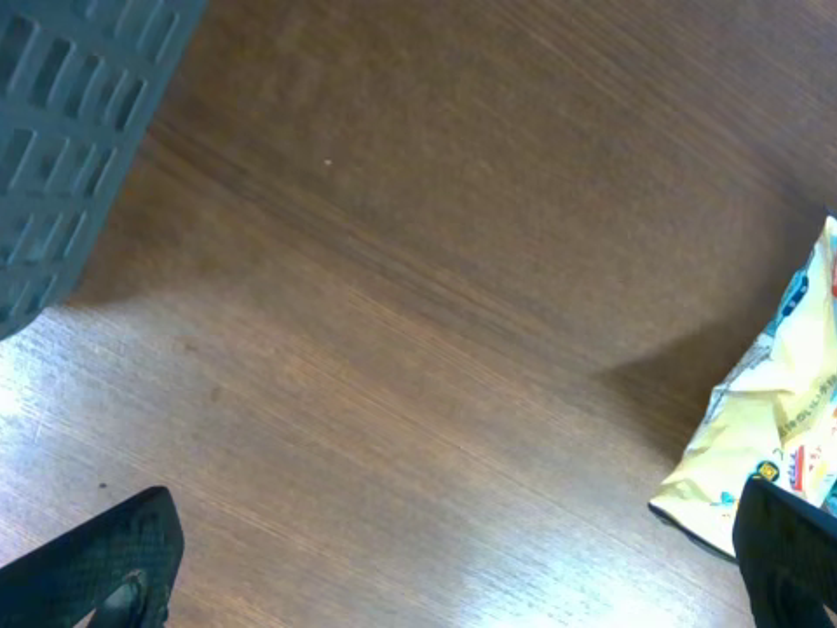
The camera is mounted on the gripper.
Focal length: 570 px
how far should the hand go to the side and up or down to be in front of the dark grey slatted basket at <23, 142>
In inches, please. Positive means left and up.
Answer: (+6.5, +1.5)
Sideways move to line up with the yellow snack bag at <818, 402>, please. In inches, please. Use signs: + is left.
Answer: -7.9
What depth would a depth sensor at the camera report for the yellow snack bag at <818, 402> (inches)?
Answer: 12.4
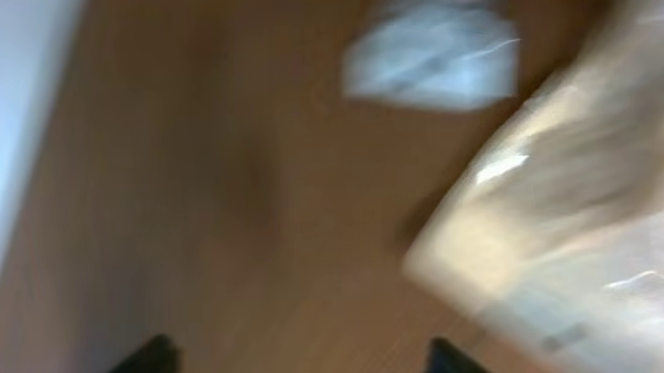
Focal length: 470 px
how far should the hand go to the side and up or down to be in front of the small white packet at <434, 56>
In inches, please. Positive means left and up.
Answer: (-2.9, +1.3)
Sideways move to line up with the pale plastic bag at <601, 249>, please. In inches, please. Use signs: + is left.
Answer: -5.5
What depth would a depth sensor at the camera report for the pale plastic bag at <601, 249> (inches)?
Answer: 8.4
